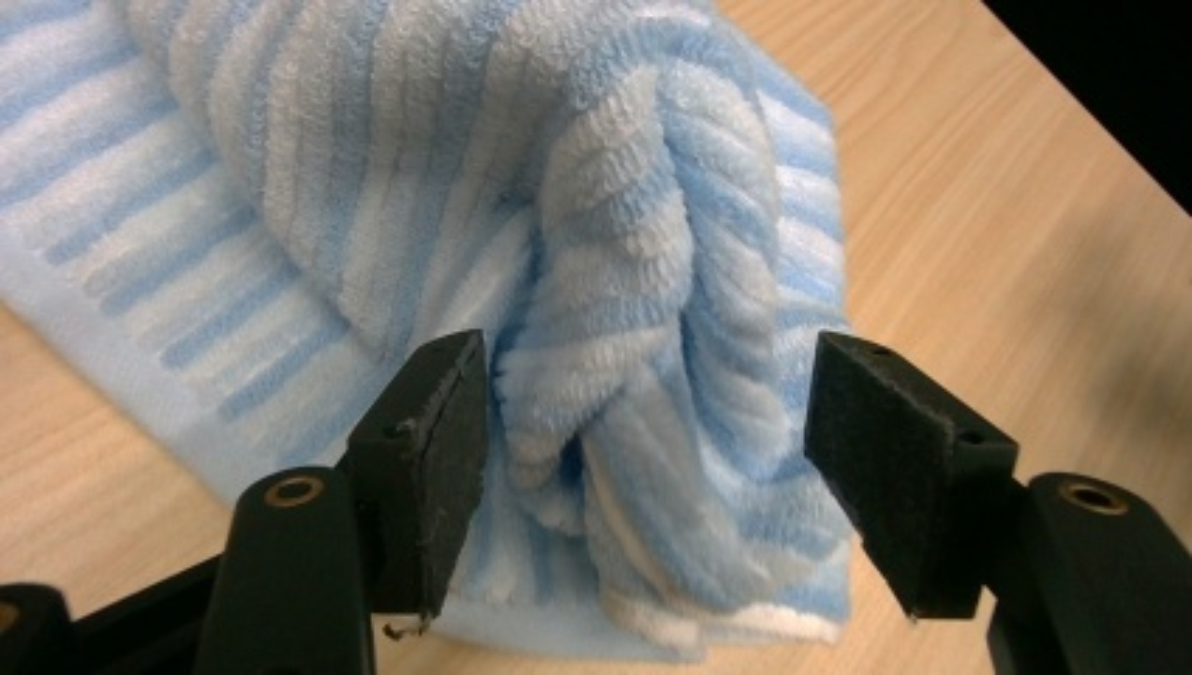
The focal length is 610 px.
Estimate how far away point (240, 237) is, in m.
0.155
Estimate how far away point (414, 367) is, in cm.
8.6
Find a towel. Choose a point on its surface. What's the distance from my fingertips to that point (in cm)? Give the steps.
Where the fingertips would meet: pixel (648, 378), depth ≈ 11.4 cm
Towel: pixel (662, 350), depth ≈ 11.1 cm
Forward = object depth − fingertip depth = 11.1 − 11.4 = -0.3 cm
Right of the fingertips ≈ 0.2 cm
Down from the fingertips ≈ -0.5 cm
Distance = √(forward² + right² + down²) = √((-0.3)² + 0.2² + (-0.5)²) = 0.6 cm
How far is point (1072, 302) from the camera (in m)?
0.254
